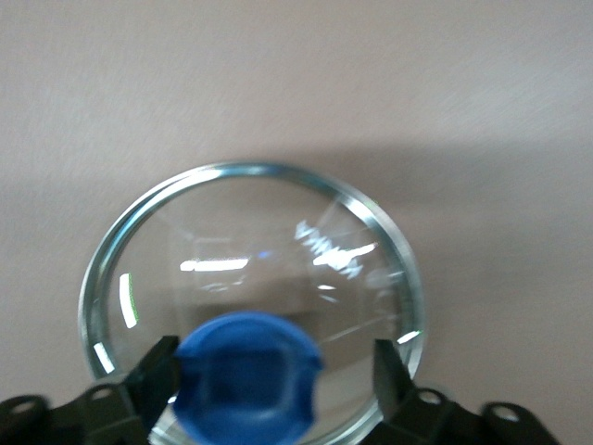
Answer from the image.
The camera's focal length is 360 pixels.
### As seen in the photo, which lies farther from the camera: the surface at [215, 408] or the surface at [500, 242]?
The surface at [500, 242].

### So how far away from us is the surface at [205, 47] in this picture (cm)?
16.2 cm.

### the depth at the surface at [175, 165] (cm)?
17.1 cm.

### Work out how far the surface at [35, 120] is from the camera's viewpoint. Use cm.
16.4 cm.

